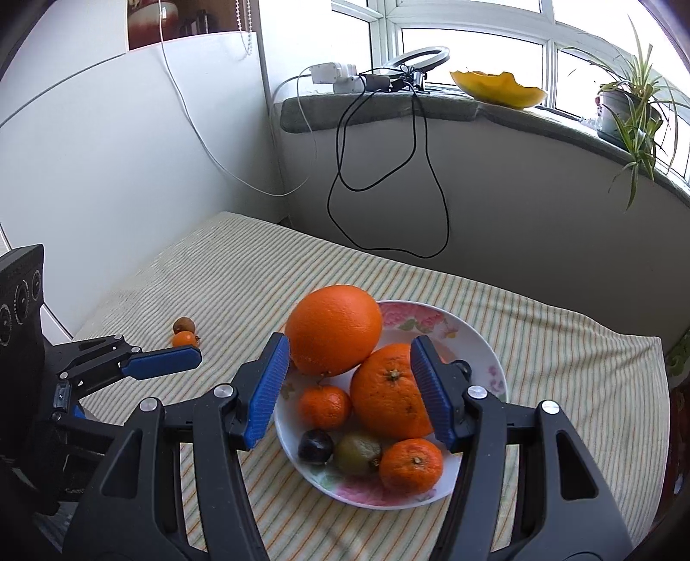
Need depth of the point at [227, 262] from the camera. Answer in millimeters. Around 363 mm.
Estimate the distance between the camera and the plate located at [480, 344]. Answer in millimeters. Around 195 mm.
From the camera's point of view, which is nearer: the point at [187, 261] or the point at [357, 326]? The point at [357, 326].
The point at [443, 247] is further than the point at [519, 343] by how much, in millimeters? Around 291 mm.
What's the distance to the point at [243, 390] from the camera position, in millimeters? Around 75 mm.
